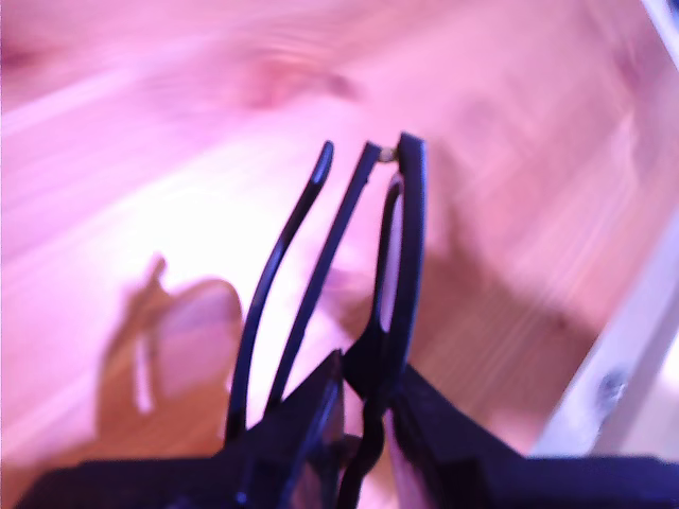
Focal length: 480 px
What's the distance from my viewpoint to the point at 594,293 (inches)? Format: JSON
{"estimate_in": 13.4}
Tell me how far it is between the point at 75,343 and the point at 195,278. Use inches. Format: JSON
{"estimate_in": 1.6}
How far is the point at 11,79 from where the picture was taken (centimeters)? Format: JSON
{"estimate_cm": 14.0}
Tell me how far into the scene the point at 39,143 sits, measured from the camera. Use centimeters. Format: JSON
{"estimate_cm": 14.3}
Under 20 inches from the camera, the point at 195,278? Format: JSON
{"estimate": true}
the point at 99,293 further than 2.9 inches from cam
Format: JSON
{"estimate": true}
